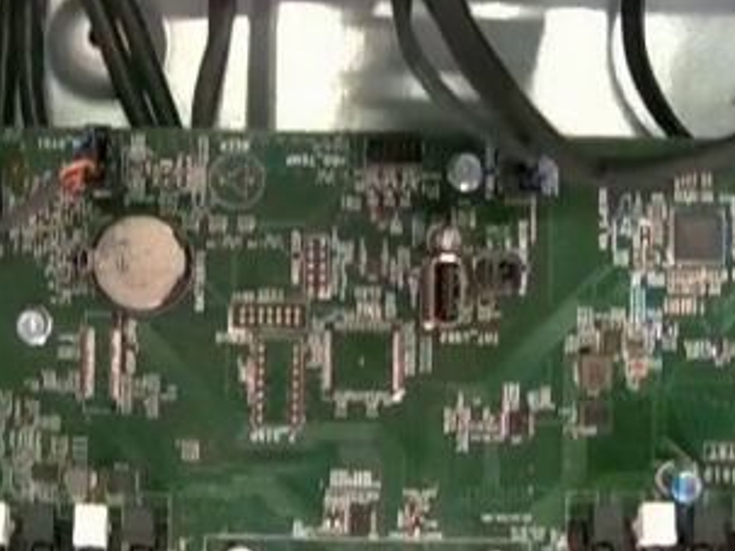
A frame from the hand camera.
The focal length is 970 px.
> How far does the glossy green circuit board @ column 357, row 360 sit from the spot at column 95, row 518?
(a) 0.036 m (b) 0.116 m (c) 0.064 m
c
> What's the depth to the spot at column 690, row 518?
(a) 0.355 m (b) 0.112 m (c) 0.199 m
c
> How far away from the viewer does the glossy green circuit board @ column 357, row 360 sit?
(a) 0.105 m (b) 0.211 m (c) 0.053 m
b
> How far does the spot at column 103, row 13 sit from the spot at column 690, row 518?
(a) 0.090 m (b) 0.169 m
b
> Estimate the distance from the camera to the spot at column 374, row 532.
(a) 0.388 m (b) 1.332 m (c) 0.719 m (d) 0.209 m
d
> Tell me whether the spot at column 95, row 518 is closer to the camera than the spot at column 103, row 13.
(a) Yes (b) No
a
